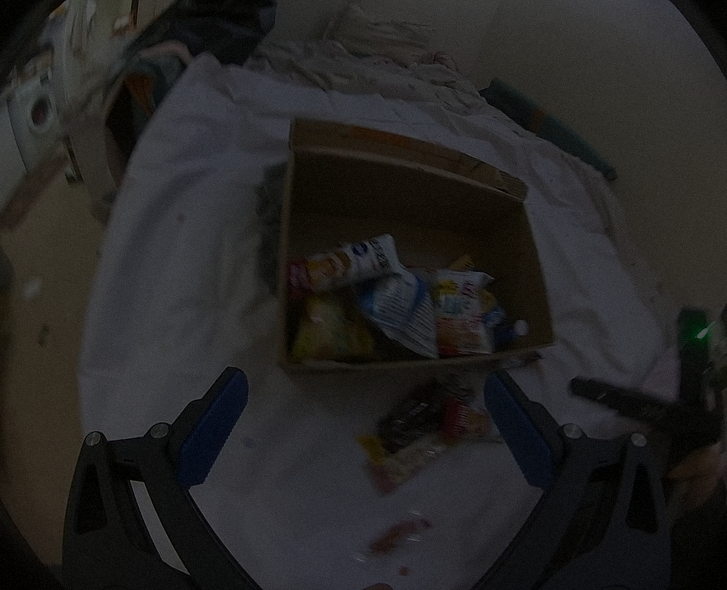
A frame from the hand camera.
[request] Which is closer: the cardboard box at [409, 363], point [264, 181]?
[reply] The cardboard box at [409, 363].
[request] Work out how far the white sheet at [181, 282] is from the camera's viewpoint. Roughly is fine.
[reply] ~265 mm.
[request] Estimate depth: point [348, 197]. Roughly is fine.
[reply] ~291 mm.
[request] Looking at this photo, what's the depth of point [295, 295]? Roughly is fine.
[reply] ~222 mm.
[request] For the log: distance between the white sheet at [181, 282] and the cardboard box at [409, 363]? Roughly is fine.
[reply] ~254 mm.
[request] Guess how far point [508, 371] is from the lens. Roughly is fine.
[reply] ~315 mm.
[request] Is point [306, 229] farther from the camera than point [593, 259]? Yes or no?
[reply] No.
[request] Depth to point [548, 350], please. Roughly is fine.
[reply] ~345 mm.
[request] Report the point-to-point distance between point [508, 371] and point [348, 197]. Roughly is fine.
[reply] ~287 mm.
